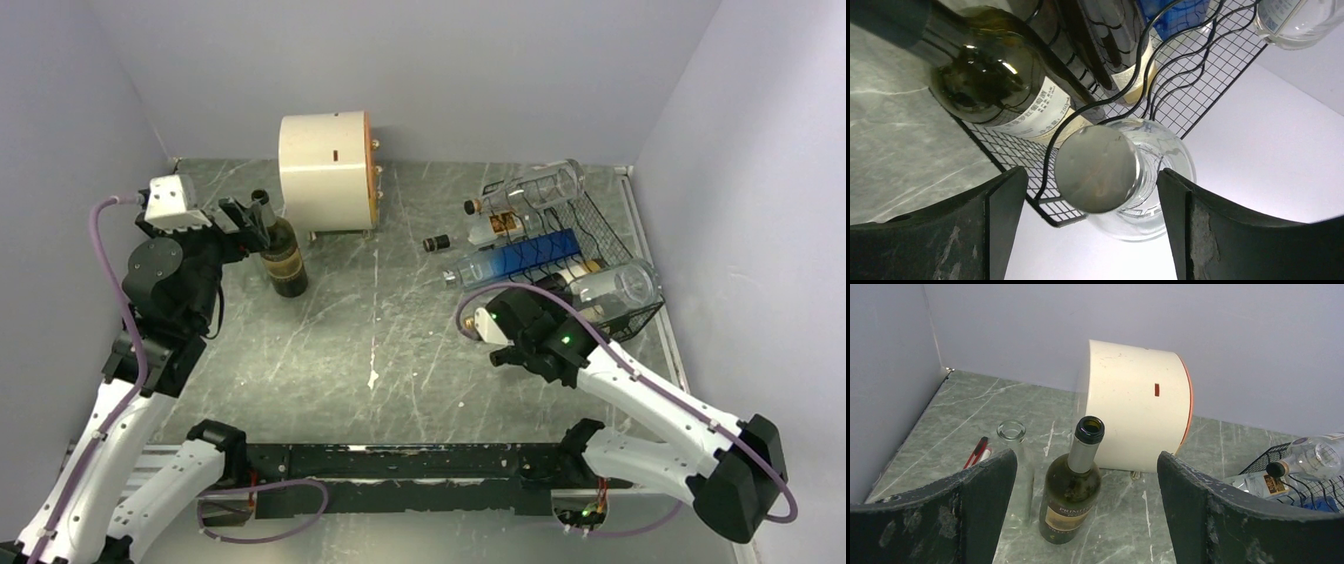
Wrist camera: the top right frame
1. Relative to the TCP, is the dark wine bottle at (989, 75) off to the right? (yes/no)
no
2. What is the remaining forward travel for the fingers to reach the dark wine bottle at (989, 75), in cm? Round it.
4 cm
